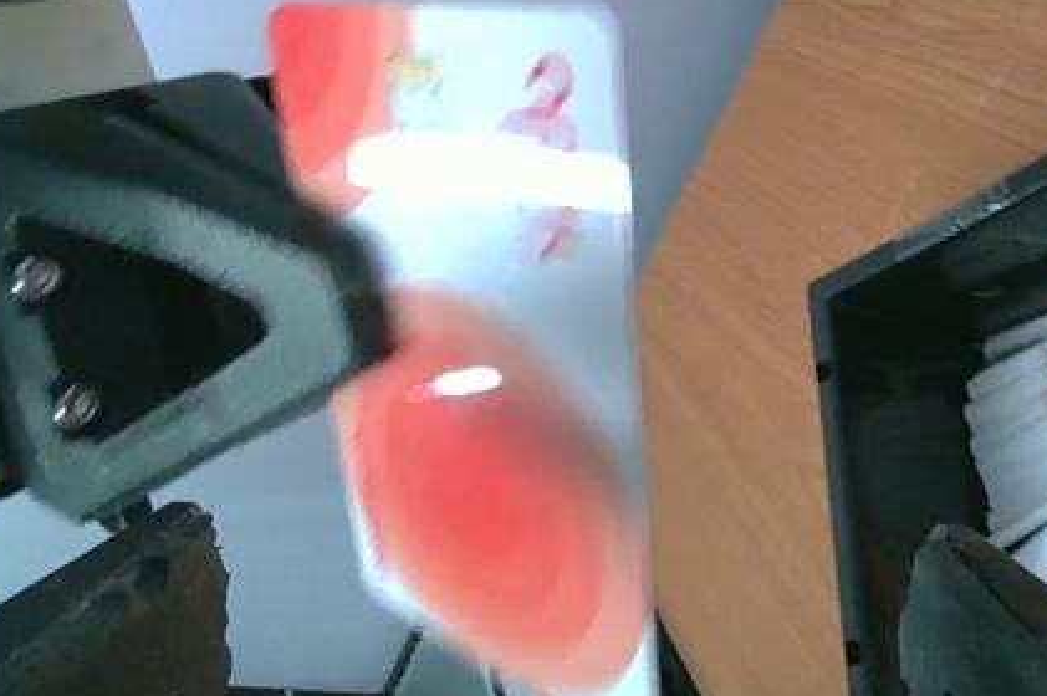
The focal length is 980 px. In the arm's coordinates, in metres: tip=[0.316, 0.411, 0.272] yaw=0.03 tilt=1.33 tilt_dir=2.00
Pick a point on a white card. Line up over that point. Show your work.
White card: pixel (501, 376)
Where the gripper would land: (581, 553)
Offset right in the picture ≈ 0.001 m
Offset up in the picture ≈ 0.017 m
Picture right, in the arm's axes = (cos(yaw), sin(yaw)) = (cos(0.03), sin(0.03)) = (1.000, 0.030)
Picture up, in the arm's axes = (-sin(yaw), cos(yaw)) = (-0.030, 1.000)
Move = offset right * picture right + offset up * picture up = 0.001 * (1.000, 0.030) + 0.017 * (-0.030, 1.000) = (0.000, 0.017) m
Goal = tip + move = (0.316, 0.411) + (0.000, 0.017) = (0.316, 0.428) m
Length of the move = sqrt(0.000^2 + 0.017^2) = 0.017 m
Lined up to begin with (within 0.02 m)? 0.017 < 0.02, so yes
